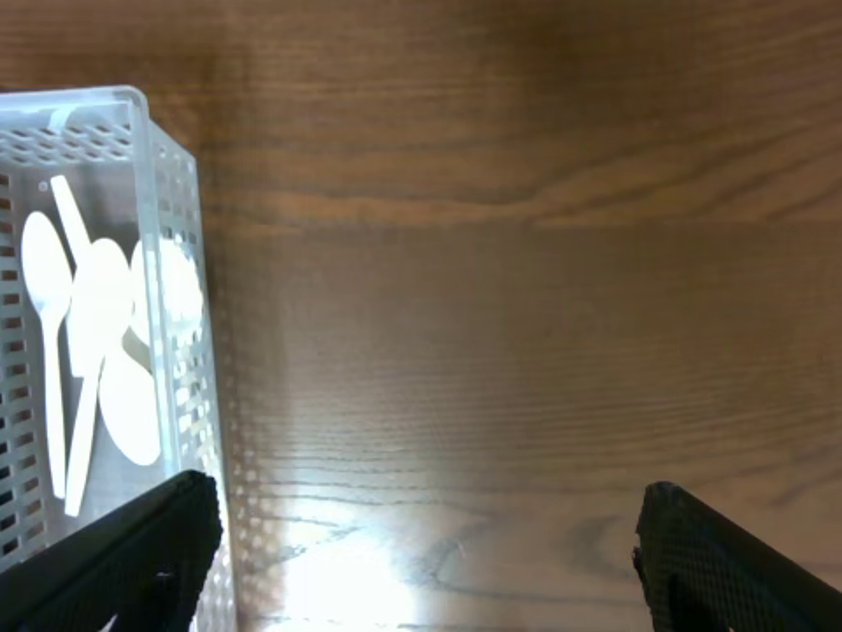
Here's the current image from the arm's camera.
Operator: How far apart sideways are the gripper tips and the white spoon at 41,248, and in what direction? No need to be exact. Write numbers in words.
Robot: left: twenty-two centimetres
Operator: How far should the hand move laterally to line up with the white handle at 53,388? No need to be exact. Write numbers in words.
Robot: left: twenty-two centimetres
Operator: Distance from the jaw tips to the white spoon at 41,248 along the approach axis? No need to be exact. Write numbers in words.
Robot: twenty-three centimetres
